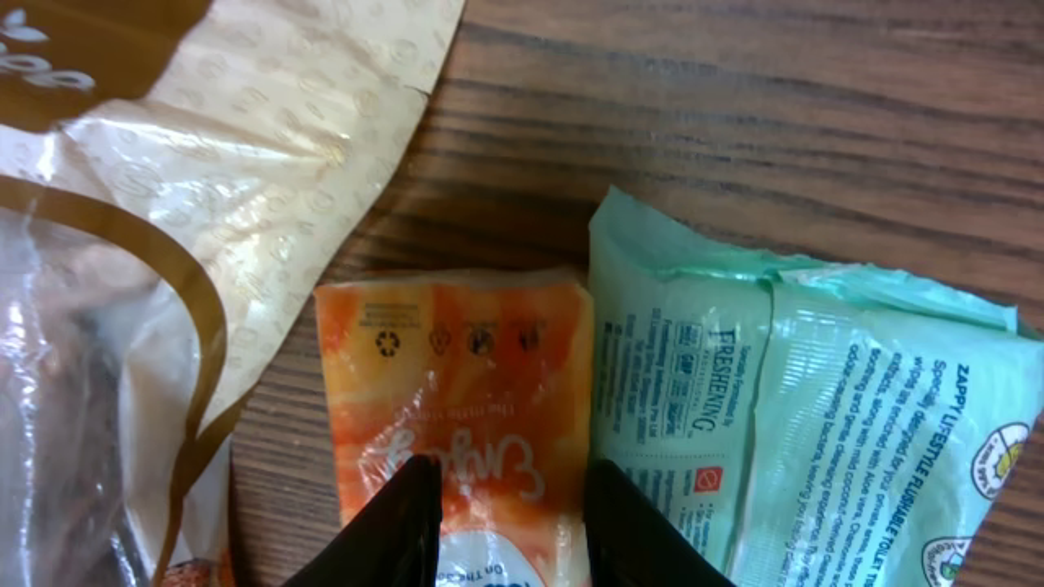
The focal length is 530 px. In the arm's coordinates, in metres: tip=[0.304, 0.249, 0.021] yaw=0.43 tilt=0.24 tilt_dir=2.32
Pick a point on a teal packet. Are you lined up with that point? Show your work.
Teal packet: at (818, 400)
Where the gripper would land: (517, 478)
Error right in the image ≈ 0.049 m
Error up in the image ≈ 0.019 m
Image right, in the arm's axes = (cos(yaw), sin(yaw)) = (cos(0.43), sin(0.43)) = (0.909, 0.417)
Image up, in the arm's axes = (-sin(yaw), cos(yaw)) = (-0.417, 0.909)
Move = error right · image right + error up · image up = 0.049 · (0.909, 0.417) + 0.019 · (-0.417, 0.909) = (0.037, 0.038) m
Target = tip + move = (0.304, 0.249) + (0.037, 0.038) = (0.341, 0.287) m
Length of the move = √(0.037² + 0.038²) = 0.053 m
Lined up (within 0.02 m)? 0.053 ≥ 0.02, so no
